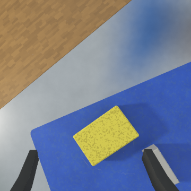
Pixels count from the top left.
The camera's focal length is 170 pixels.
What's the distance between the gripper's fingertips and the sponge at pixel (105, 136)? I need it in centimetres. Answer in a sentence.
The sponge at pixel (105, 136) lies roughly 14.7 centimeters from the fingertips.
